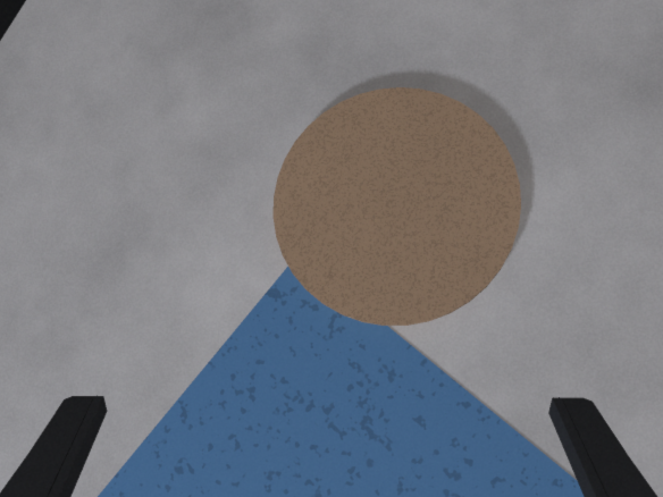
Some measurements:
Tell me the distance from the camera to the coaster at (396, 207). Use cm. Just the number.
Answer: 22.0
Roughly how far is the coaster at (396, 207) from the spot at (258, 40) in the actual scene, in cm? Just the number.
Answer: 9.2
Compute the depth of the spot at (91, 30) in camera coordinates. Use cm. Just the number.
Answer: 26.5
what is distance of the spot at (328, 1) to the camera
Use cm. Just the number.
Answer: 24.7
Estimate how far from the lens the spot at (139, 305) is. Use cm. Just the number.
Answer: 23.4
